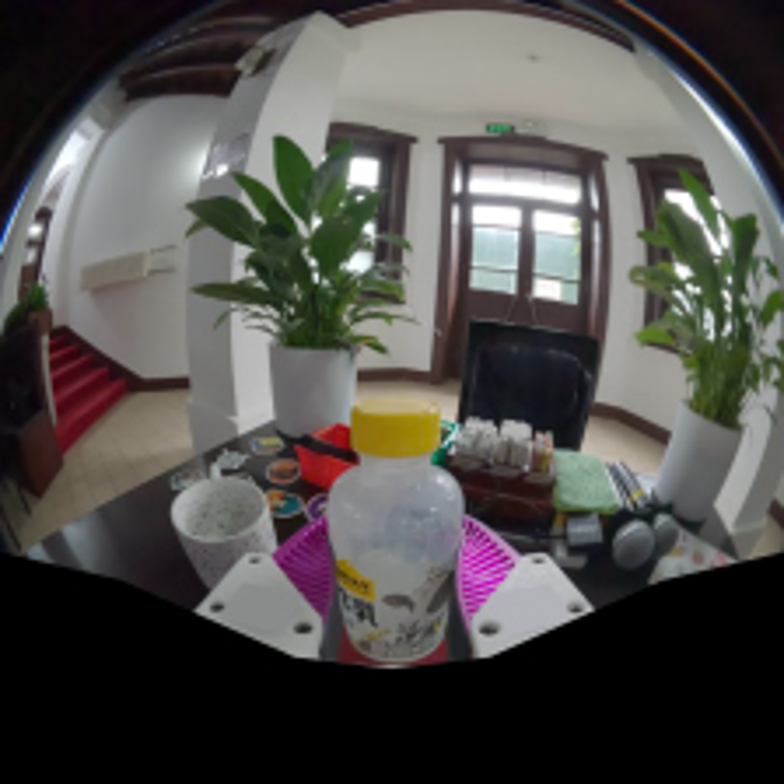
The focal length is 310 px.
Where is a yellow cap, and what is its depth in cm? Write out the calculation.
Pixel: (379, 425)
Edge pixels: (351, 428), (439, 428)
Apparent span = 439 - 351 = 88 px
Real span ≈ 3.0 cm
Depth = focal length * real span / apparent span = 310 * 3.0 / 88 = 10.6 cm
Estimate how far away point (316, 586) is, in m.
0.083
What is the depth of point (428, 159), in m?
2.708
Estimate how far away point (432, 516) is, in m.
0.096
